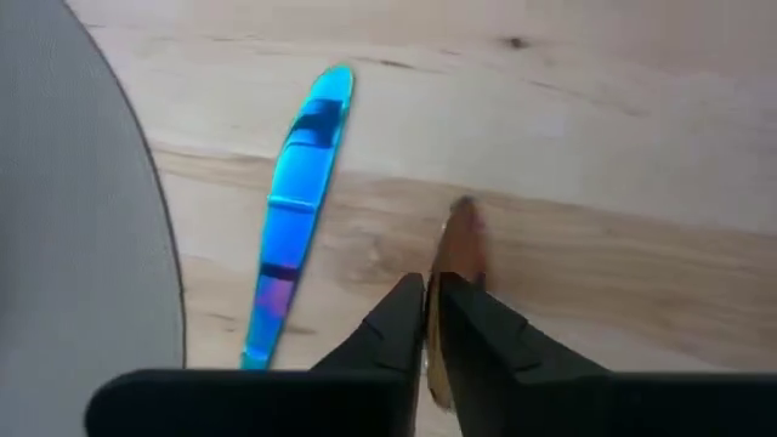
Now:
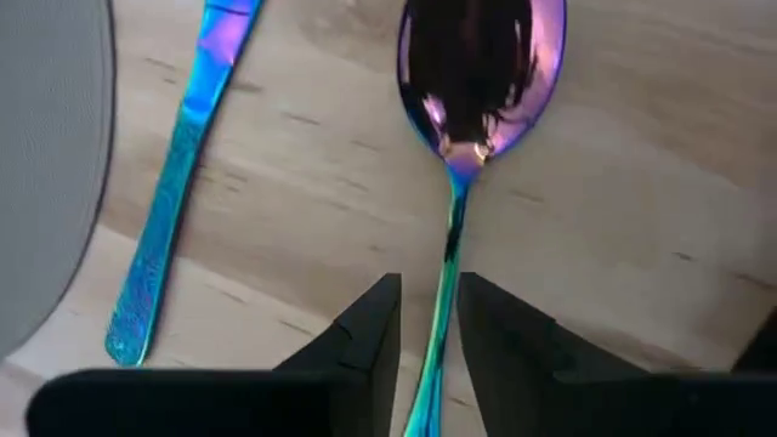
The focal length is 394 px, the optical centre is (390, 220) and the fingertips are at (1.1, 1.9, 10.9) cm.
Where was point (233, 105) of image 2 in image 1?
[290, 345]
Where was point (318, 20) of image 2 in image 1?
[351, 274]
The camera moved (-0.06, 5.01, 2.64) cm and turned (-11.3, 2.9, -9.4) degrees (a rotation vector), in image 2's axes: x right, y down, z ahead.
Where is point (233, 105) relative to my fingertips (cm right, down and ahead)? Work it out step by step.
Same point in image 1: (290, 345)
Lens distortion: small
Without the rotation = (290, 345) rotated by (11.3, -2.9, 9.4) degrees = (260, 246)
Parallax in y = 246 - 105 = 141 px
Pixels from centre = 246 - 220 = 26 px
Depth = (focal length * move down - pixels from centre * move ahead) / parallax = (394 * 5.01 - 26 * 2.64) / 141 = (1973.94 - 68.64) / 141 = 1905.3 / 141 = 13.5 cm
Right of the camera = (x - centre x) * depth / focal length = (233 - 390) * 13.5 / 394 = -5.4 cm
Down from the camera = (y - centre y) * depth / focal length = (105 - 220) * 13.5 / 394 = -3.9 cm
From the fingertips = (right, down, depth) - fingertips = (-5.4, -3.9, 13.5) - (1.1, 1.9, 10.9) = (-6.5, -5.8, 2.6) cm
Between the fingers? no
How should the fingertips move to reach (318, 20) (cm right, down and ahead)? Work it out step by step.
Same point in image 1: (351, 274)
Lens distortion: small
Without the rotation = (351, 274) rotated by (11.3, -2.9, 9.4) degrees = (329, 188)
Parallax in y = 188 - 20 = 168 px
Pixels from centre = 188 - 220 = -32 px
Depth = (focal length * move down - pixels from centre * move ahead) / parallax = (394 * 5.01 - (-32) * 2.64) / 168 = (1973.94 - (-84.48)) / 168 = 2058.42 / 168 = 12.3 cm
Right of the camera = (x - centre x) * depth / focal length = (318 - 390) * 12.3 / 394 = -2.2 cm
Down from the camera = (y - centre y) * depth / focal length = (20 - 220) * 12.3 / 394 = -6.2 cm
From the fingertips = (right, down, depth) - fingertips = (-2.2, -6.2, 12.3) - (1.1, 1.9, 10.9) = (-3.3, -8.1, 1.4) cm
Between the fingers? no
